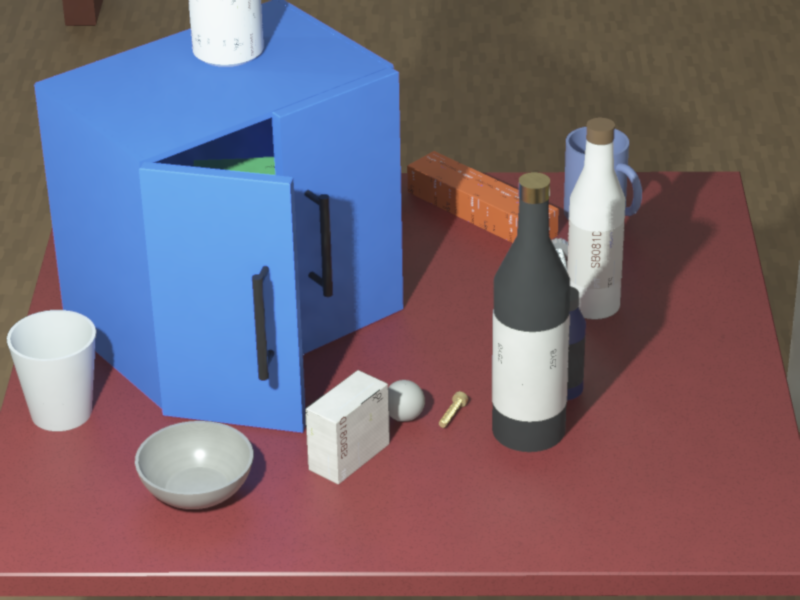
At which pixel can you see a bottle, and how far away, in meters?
[597, 225], 2.304 meters

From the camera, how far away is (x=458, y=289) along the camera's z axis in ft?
7.96

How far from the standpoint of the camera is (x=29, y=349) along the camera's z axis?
7.308ft

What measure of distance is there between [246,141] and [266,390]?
1.204ft

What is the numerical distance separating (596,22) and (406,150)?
2.240ft

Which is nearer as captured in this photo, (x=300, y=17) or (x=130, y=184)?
(x=130, y=184)

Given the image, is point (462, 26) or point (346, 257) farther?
point (462, 26)

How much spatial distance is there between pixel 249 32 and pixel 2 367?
1.55m

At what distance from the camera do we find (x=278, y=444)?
7.203ft

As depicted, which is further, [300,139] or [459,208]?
[459,208]

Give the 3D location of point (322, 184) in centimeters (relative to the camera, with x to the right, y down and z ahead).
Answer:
(-8.1, -12.1, 222.5)

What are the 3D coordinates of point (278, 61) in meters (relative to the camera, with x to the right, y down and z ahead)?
(-0.128, -0.251, 2.244)

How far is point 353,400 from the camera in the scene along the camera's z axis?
2126 mm

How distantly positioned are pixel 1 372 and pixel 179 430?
4.990 feet

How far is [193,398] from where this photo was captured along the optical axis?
221.3cm

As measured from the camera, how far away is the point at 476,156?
4.18 meters

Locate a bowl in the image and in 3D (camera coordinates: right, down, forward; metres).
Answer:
[194, 463], at (-0.208, 0.166, 2.160)

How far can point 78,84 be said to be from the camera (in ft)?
7.25

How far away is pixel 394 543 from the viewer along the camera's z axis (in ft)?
6.77
